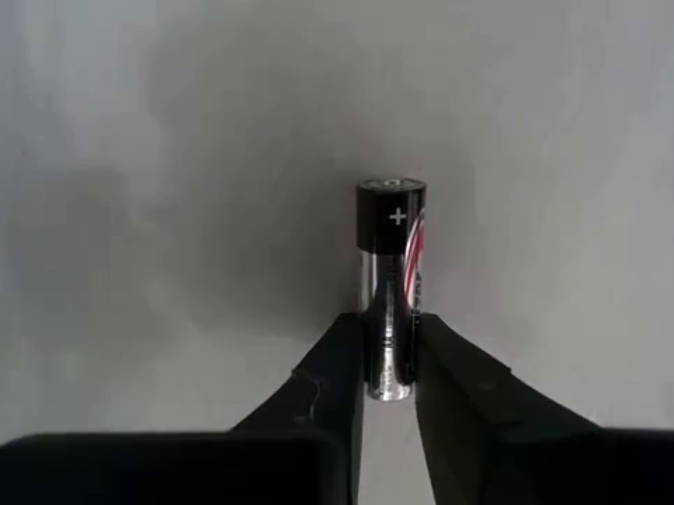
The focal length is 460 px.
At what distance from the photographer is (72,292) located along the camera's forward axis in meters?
0.10

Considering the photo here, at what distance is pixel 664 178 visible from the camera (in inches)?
4.49

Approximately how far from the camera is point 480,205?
107 mm

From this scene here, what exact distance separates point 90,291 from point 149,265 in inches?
0.53

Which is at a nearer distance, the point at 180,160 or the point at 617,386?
the point at 180,160

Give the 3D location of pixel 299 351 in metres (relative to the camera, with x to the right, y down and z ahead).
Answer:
(-0.009, 0.024, 0.110)

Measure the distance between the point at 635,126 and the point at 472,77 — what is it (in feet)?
0.15

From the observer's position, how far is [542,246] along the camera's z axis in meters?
0.11

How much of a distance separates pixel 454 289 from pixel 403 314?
0.083 ft

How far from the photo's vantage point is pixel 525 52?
96 mm

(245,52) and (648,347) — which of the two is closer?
(245,52)

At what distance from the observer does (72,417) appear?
0.344ft

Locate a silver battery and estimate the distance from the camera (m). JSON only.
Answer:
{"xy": [391, 286], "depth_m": 0.091}

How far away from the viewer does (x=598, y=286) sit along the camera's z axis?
0.399 feet

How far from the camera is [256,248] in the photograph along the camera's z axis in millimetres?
100

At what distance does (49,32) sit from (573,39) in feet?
0.34

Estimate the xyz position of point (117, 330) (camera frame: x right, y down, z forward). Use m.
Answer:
(-0.048, 0.017, 0.100)

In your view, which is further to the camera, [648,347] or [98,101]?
[648,347]
